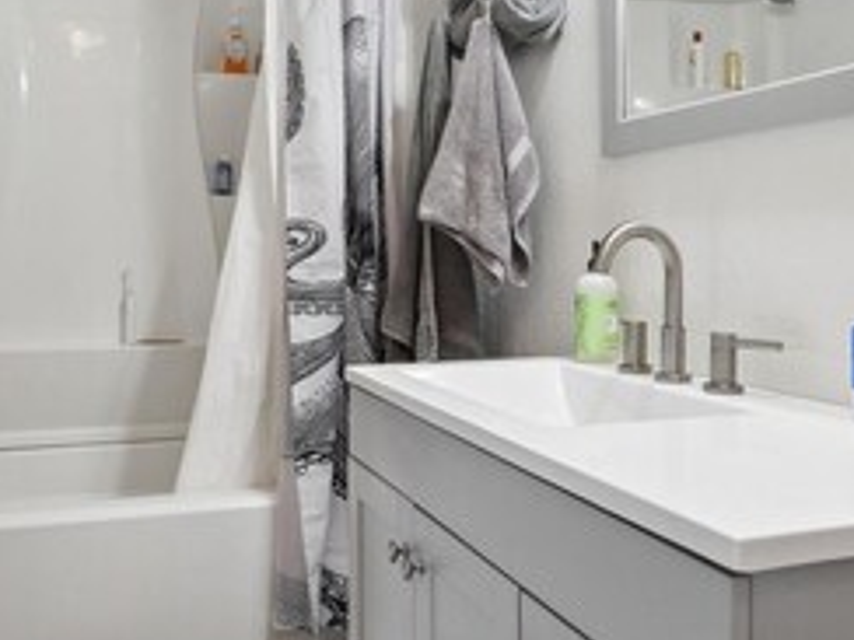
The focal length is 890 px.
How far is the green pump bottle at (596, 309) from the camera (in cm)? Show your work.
Opposite edges: (597, 241), (597, 365)
True size ≈ 20.4 cm
Apparent size = 365 − 241 = 124 px
Distance from the camera = focal length × true size / apparent size = 890 × 20.4 / 124 = 146.4 cm
